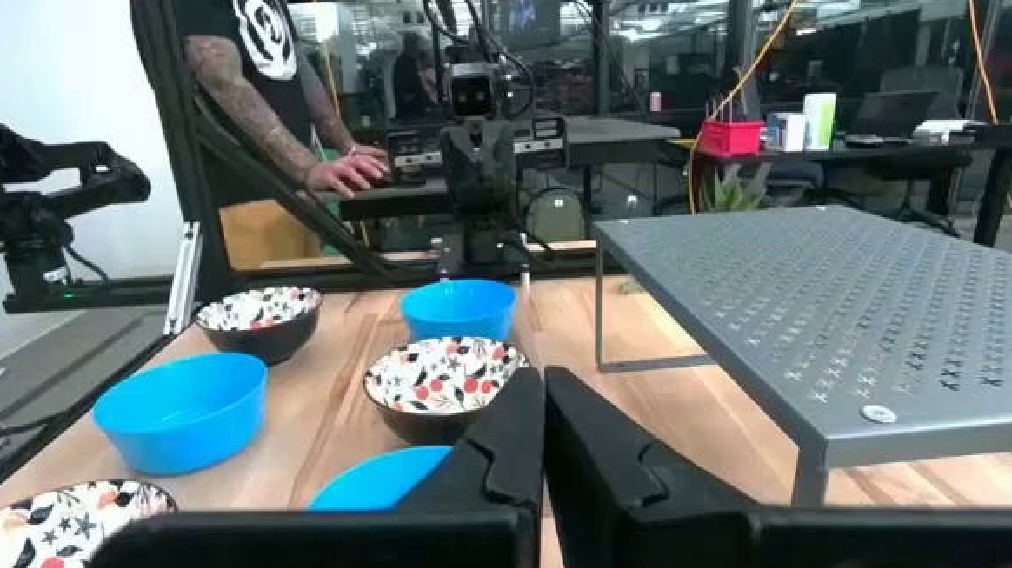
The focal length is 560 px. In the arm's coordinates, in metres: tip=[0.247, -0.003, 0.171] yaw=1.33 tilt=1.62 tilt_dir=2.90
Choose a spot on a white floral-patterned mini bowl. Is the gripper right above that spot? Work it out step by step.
White floral-patterned mini bowl: pixel (16, 558)
Where the gripper would land: below the image
Error right in the image ≈ -0.263 m
Error up in the image ≈ 0.129 m
Image right, in the arm's axes = (cos(yaw), sin(yaw)) = (cos(1.33), sin(1.33)) = (0.238, 0.971)
Image up, in the arm's axes = (-sin(yaw), cos(yaw)) = (-0.971, 0.238)
Move = error right × image right + error up × image up = -0.263 × (0.238, 0.971) + 0.129 × (-0.971, 0.238) = (-0.188, -0.225) m
Goal = tip + move = (0.247, -0.003) + (-0.188, -0.225) = (0.059, -0.228) m
Length of the move = √((-0.188)² + (-0.225)²) = 0.293 m
Lined up (within 0.02 m)? 0.293 ≥ 0.02, so no
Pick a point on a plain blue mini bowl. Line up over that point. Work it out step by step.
Plain blue mini bowl: pixel (374, 483)
Where the gripper would land: below the image
Error right in the image ≈ -0.089 m
Error up in the image ≈ 0.174 m
Image right, in the arm's axes = (cos(yaw), sin(yaw)) = (cos(1.33), sin(1.33)) = (0.238, 0.971)
Image up, in the arm's axes = (-sin(yaw), cos(yaw)) = (-0.971, 0.238)
Move = error right × image right + error up × image up = -0.089 × (0.238, 0.971) + 0.174 × (-0.971, 0.238) = (-0.190, -0.045) m
Goal = tip + move = (0.247, -0.003) + (-0.190, -0.045) = (0.057, -0.048) m
Length of the move = √((-0.190)² + (-0.045)²) = 0.195 m
Lined up to begin with (within 0.02 m)? 0.195 ≥ 0.02, so no
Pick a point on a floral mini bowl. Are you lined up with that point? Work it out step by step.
Floral mini bowl: pixel (437, 379)
Where the gripper would land: below the image
Error right in the image ≈ -0.068 m
Error up in the image ≈ 0.318 m
Image right, in the arm's axes = (cos(yaw), sin(yaw)) = (cos(1.33), sin(1.33)) = (0.238, 0.971)
Image up, in the arm's axes = (-sin(yaw), cos(yaw)) = (-0.971, 0.238)
Move = error right × image right + error up × image up = -0.068 × (0.238, 0.971) + 0.318 × (-0.971, 0.238) = (-0.325, 0.010) m
Goal = tip + move = (0.247, -0.003) + (-0.325, 0.010) = (-0.078, 0.007) m
Length of the move = √((-0.325)² + 0.010²) = 0.325 m
Lined up (within 0.02 m)? 0.325 ≥ 0.02, so no
